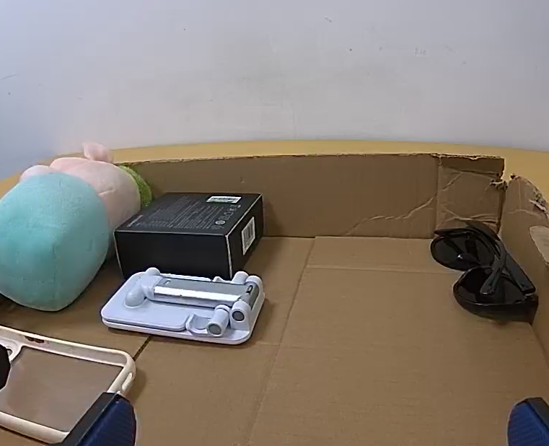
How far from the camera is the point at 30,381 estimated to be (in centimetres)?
24.3

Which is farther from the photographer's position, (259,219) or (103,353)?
(259,219)

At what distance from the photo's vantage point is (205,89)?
37.55 inches

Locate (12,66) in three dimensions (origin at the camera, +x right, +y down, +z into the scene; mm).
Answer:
(-719, -438, 1012)

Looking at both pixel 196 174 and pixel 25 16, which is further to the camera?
pixel 25 16

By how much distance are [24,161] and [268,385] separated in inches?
45.50

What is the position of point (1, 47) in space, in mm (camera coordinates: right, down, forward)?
(-762, -496, 996)

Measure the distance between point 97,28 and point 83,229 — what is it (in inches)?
32.86

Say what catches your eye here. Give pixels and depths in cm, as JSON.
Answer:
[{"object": "teal plush", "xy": [50, 237], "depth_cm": 28.6}]

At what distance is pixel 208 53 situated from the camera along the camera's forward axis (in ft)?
3.020

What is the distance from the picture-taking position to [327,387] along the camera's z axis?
0.232 m

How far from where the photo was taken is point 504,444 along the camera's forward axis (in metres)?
0.175

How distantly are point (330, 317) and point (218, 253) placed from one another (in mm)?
98

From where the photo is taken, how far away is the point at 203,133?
994mm

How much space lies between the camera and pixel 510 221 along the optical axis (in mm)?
346

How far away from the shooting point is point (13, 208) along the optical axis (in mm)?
288

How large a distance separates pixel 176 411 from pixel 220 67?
837mm

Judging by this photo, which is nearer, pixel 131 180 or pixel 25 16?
pixel 131 180
